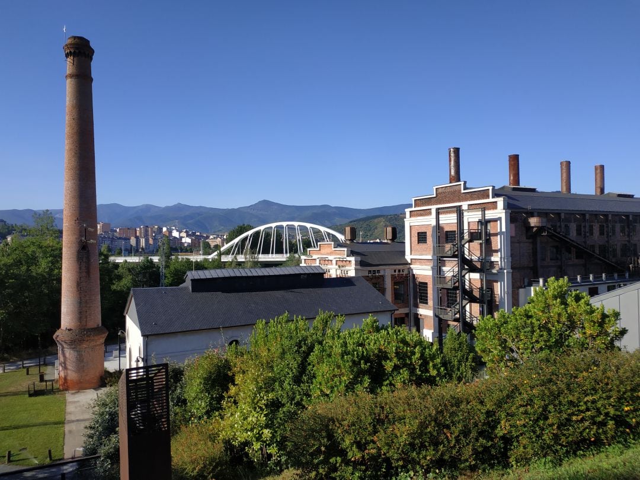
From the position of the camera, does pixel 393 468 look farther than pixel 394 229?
No

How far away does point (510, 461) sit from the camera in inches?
438

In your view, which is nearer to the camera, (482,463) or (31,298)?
(482,463)

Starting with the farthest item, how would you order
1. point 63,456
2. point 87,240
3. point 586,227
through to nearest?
point 586,227
point 87,240
point 63,456

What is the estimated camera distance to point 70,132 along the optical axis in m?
28.2

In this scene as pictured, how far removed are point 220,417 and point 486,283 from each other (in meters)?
24.9

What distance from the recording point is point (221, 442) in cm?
1538

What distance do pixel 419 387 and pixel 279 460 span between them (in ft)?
19.0

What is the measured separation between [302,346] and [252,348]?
12.0 ft

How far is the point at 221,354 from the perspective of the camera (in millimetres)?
23500

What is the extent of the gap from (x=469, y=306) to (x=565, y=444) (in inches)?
1003

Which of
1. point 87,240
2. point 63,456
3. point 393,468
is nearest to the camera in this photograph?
point 393,468

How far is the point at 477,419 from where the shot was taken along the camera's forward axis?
1109 centimetres

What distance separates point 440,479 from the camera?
1067 centimetres

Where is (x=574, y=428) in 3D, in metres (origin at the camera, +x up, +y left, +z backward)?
(-5.07, -6.86, -11.03)

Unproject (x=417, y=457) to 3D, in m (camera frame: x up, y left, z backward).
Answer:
(-5.73, -2.57, -10.77)

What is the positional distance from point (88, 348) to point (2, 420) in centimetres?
607

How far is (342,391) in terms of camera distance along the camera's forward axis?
14289 mm

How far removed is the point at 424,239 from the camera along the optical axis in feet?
132

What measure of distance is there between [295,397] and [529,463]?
7.98 meters

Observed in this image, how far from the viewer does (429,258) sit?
40.0m

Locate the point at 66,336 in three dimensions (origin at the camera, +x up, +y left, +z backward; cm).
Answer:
(-675, 1765, -2850)

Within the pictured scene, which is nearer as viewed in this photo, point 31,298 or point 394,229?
point 31,298
